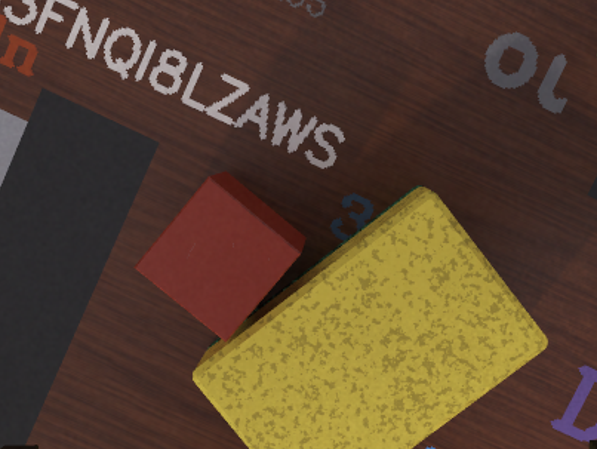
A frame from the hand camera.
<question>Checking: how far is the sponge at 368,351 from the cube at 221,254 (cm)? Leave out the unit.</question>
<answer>5.0</answer>
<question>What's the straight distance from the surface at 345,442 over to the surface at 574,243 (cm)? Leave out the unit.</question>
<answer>9.5</answer>
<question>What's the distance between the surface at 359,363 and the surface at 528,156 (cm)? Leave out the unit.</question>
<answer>8.5</answer>
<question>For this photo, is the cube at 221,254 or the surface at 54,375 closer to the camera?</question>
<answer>cube at 221,254</answer>
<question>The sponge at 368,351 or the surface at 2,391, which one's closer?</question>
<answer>sponge at 368,351</answer>
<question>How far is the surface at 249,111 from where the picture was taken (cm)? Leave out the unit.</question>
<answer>23.4</answer>
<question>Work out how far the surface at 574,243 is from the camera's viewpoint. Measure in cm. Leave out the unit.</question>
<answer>23.3</answer>
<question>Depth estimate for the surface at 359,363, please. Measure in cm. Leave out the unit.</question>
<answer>21.1</answer>
